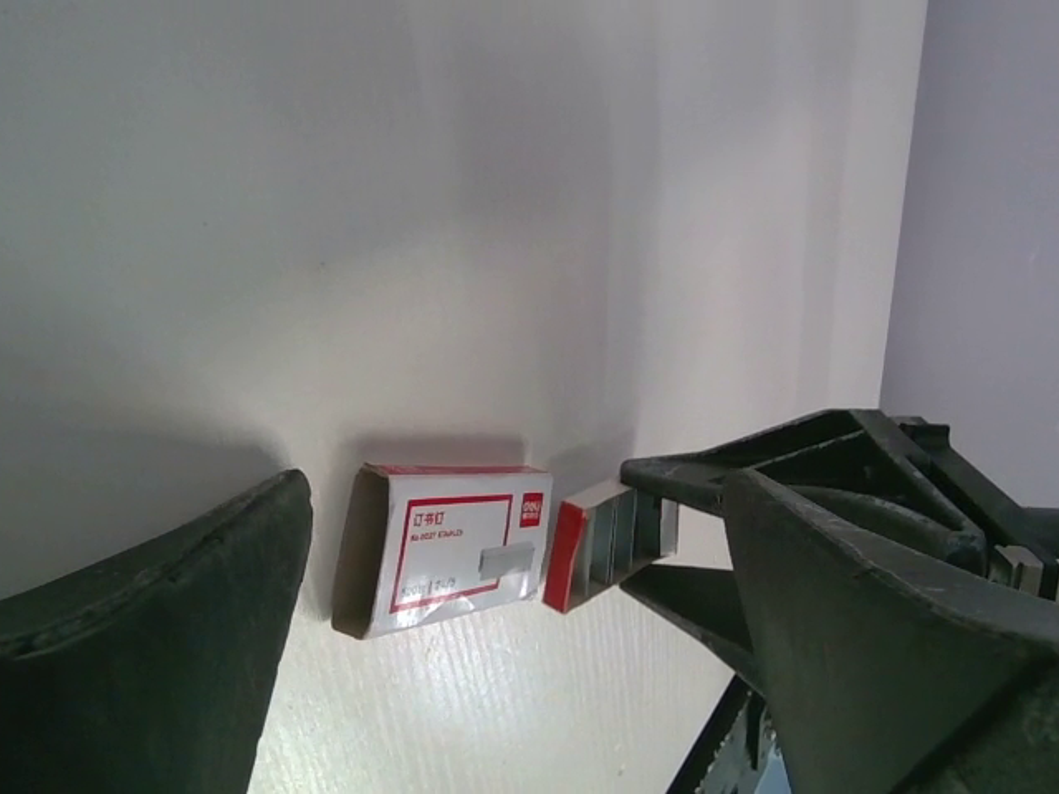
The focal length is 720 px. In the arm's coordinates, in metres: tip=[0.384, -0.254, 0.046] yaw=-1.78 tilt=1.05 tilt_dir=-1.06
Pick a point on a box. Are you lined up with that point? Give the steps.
Box: at (442, 554)
Where the gripper would land if it went straight down: (387, 449)
Error right in the image ≈ 0.006 m
Error up in the image ≈ -0.026 m
Image right, in the arm's axes = (cos(yaw), sin(yaw)) = (cos(-1.78), sin(-1.78)) = (-0.208, -0.978)
Image up, in the arm's axes = (-sin(yaw), cos(yaw)) = (0.978, -0.208)
Move = error right * image right + error up * image up = 0.006 * (-0.208, -0.978) + (-0.026) * (0.978, -0.208) = (-0.027, 0.000) m
Target = tip + move = (0.384, -0.254) + (-0.027, 0.000) = (0.357, -0.254) m
Distance to move = sqrt((-0.027)^2 + 0.000^2) = 0.027 m
Lined up (within 0.02 m)? 0.027 >= 0.02, so no
